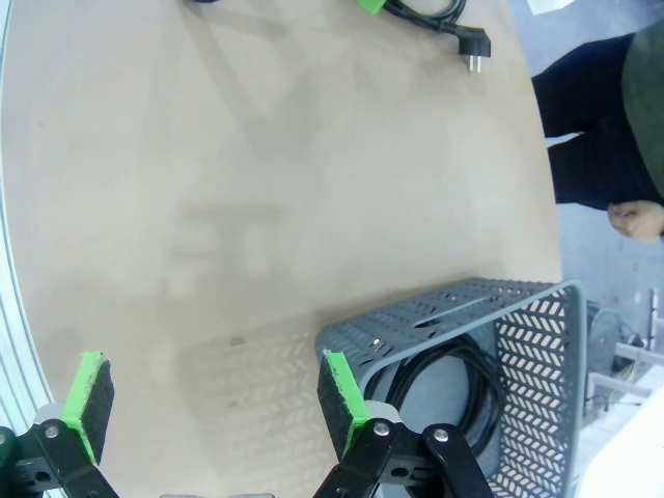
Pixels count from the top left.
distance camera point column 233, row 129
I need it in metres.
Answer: 0.299
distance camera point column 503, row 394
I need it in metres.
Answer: 0.392
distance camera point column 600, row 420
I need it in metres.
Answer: 1.310
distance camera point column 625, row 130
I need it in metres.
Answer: 0.487
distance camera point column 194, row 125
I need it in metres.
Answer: 0.289
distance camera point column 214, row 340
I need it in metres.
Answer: 0.306
